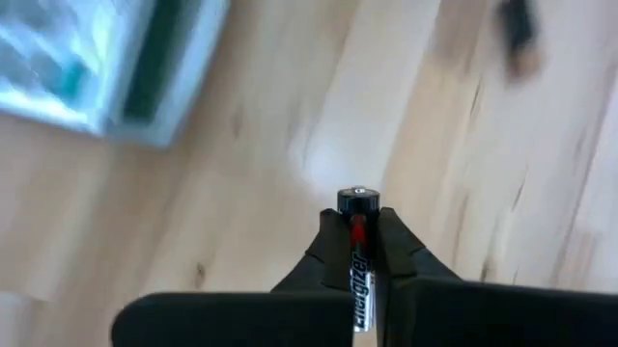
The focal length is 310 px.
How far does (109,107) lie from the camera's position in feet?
0.360

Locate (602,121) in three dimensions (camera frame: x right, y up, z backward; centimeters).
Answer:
(18.5, 3.4, -19.7)

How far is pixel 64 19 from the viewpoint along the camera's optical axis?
0.112 metres

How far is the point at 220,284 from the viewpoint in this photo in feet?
0.490

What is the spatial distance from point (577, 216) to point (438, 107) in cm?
11.8

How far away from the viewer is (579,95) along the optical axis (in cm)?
19.4

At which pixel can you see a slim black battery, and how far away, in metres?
(357,259), 0.085 metres

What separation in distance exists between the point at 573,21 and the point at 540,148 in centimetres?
8.3

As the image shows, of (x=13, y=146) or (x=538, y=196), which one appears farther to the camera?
(x=538, y=196)

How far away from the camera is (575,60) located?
193mm

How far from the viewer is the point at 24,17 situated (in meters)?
0.111

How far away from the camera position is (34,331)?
0.133m

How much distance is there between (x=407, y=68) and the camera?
16.9cm

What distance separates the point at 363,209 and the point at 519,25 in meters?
0.171

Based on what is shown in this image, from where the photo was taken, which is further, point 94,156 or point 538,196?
point 538,196

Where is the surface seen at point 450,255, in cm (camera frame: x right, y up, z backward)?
(7.7, -4.6, -17.5)

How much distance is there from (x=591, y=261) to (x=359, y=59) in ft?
0.639

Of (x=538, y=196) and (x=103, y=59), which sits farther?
(x=538, y=196)
